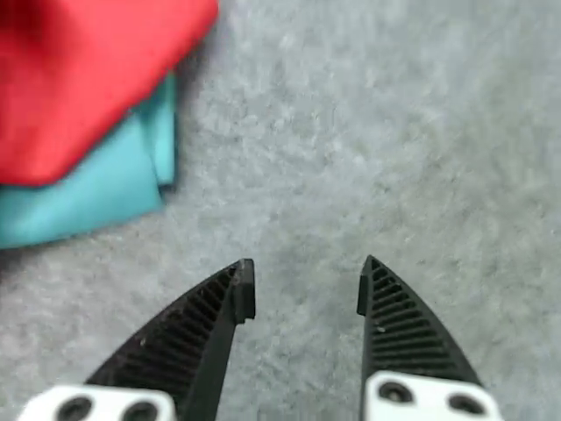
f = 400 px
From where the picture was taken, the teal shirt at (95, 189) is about 12.0 centimeters away.
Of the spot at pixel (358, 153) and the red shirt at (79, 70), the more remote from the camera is the spot at pixel (358, 153).
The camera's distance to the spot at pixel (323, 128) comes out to 13.8 centimeters.
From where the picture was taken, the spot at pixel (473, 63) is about 13.7 centimeters away.
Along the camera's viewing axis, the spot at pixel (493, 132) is 14.3 centimeters out.
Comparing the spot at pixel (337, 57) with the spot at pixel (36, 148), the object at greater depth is the spot at pixel (337, 57).
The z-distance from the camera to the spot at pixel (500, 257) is 15.6 centimeters.
